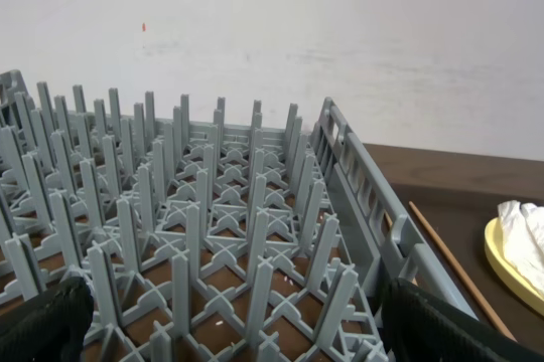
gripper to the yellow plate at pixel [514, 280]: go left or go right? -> The side of the gripper that the yellow plate is on is the right.
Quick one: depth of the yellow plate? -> Judging by eye, the yellow plate is 31.0 centimeters from the camera.
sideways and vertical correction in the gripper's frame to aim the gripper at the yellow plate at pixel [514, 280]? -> The sideways and vertical offset from the gripper's axis to the yellow plate at pixel [514, 280] is 27.0 centimeters to the right and 14.9 centimeters down.
